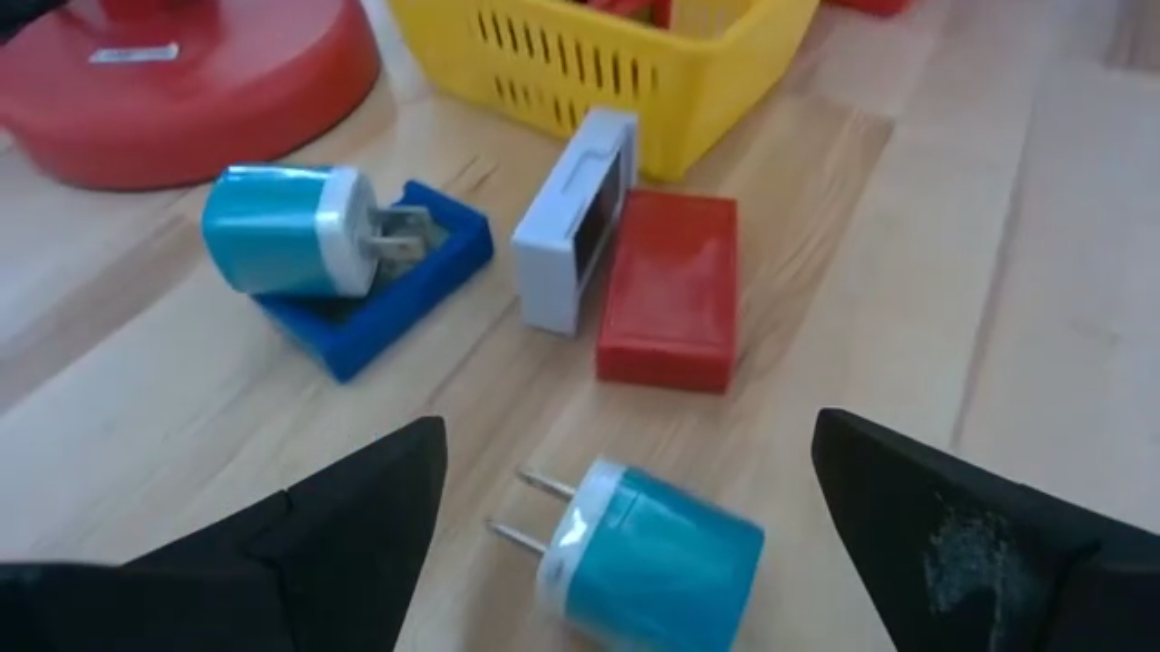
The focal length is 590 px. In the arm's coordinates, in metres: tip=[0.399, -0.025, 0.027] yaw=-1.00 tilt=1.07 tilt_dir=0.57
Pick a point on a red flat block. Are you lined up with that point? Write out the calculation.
Red flat block: pixel (671, 288)
Going straight down, the gripper lands at: (636, 452)
Gap right in the image ≈ 0.013 m
Gap up in the image ≈ 0.053 m
Image right, in the arm's axes = (cos(yaw), sin(yaw)) = (cos(-1.00), sin(-1.00)) = (0.540, -0.841)
Image up, in the arm's axes = (-sin(yaw), cos(yaw)) = (0.841, 0.540)
Move = gap right × image right + gap up × image up = 0.013 × (0.540, -0.841) + 0.053 × (0.841, 0.540) = (0.052, 0.018) m
Target = tip + move = (0.399, -0.025) + (0.052, 0.018) = (0.451, -0.007) m
Length of the move = √(0.052² + 0.018²) = 0.055 m
Lined up (within 0.02 m)? 0.055 ≥ 0.02, so no
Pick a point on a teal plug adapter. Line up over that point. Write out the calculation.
Teal plug adapter: pixel (655, 540)
Going straight down, the gripper lands at: (636, 452)
Gap right in the image ≈ 0.003 m
Gap up in the image ≈ -0.018 m
Image right, in the arm's axes = (cos(yaw), sin(yaw)) = (cos(-1.00), sin(-1.00)) = (0.540, -0.841)
Image up, in the arm's axes = (-sin(yaw), cos(yaw)) = (0.841, 0.540)
Move = gap right × image right + gap up × image up = 0.003 × (0.540, -0.841) + (-0.018) × (0.841, 0.540) = (-0.014, -0.012) m
Target = tip + move = (0.399, -0.025) + (-0.014, -0.012) = (0.385, -0.037) m
Length of the move = √((-0.014)² + (-0.012)²) = 0.018 m
Already lined up (within 0.02 m)? 0.018 < 0.02, so yes
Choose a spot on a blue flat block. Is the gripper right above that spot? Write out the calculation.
Blue flat block: pixel (392, 288)
Going straight down, the gripper lands at: (636, 452)
Gap right in the image ≈ -0.063 m
Gap up in the image ≈ 0.057 m
Image right, in the arm's axes = (cos(yaw), sin(yaw)) = (cos(-1.00), sin(-1.00)) = (0.540, -0.841)
Image up, in the arm's axes = (-sin(yaw), cos(yaw)) = (0.841, 0.540)
Move = gap right × image right + gap up × image up = -0.063 × (0.540, -0.841) + 0.057 × (0.841, 0.540) = (0.014, 0.084) m
Target = tip + move = (0.399, -0.025) + (0.014, 0.084) = (0.413, 0.059) m
Length of the move = √(0.014² + 0.084²) = 0.085 m
Lined up (within 0.02 m)? 0.085 ≥ 0.02, so no
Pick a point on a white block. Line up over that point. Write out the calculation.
White block: pixel (579, 221)
Going straight down, the gripper lands at: (636, 452)
Gap right in the image ≈ -0.011 m
Gap up in the image ≈ 0.062 m
Image right, in the arm's axes = (cos(yaw), sin(yaw)) = (cos(-1.00), sin(-1.00)) = (0.540, -0.841)
Image up, in the arm's axes = (-sin(yaw), cos(yaw)) = (0.841, 0.540)
Move = gap right × image right + gap up × image up = -0.011 × (0.540, -0.841) + 0.062 × (0.841, 0.540) = (0.046, 0.043) m
Target = tip + move = (0.399, -0.025) + (0.046, 0.043) = (0.445, 0.018) m
Length of the move = √(0.046² + 0.043²) = 0.063 m
Already lined up (within 0.02 m)? 0.063 ≥ 0.02, so no
